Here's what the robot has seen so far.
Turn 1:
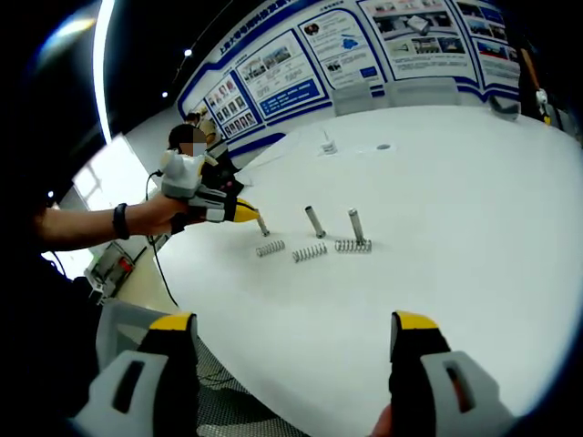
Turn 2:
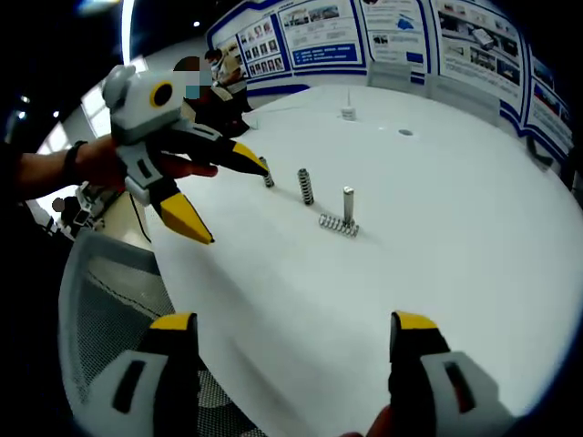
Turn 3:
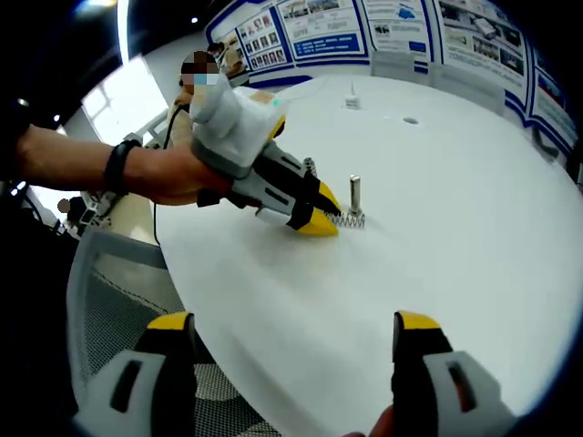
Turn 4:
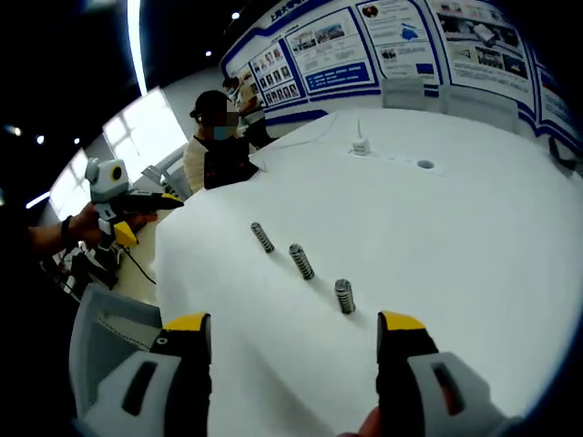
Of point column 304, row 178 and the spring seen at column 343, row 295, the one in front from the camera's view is the spring seen at column 343, row 295.
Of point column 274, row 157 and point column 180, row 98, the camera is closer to point column 274, row 157.
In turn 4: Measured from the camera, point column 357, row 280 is 21 cm away.
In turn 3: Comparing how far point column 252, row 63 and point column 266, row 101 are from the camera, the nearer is point column 266, row 101.
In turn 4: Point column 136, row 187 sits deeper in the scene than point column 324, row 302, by 296 cm.
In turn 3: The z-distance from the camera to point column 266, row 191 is 18 cm.
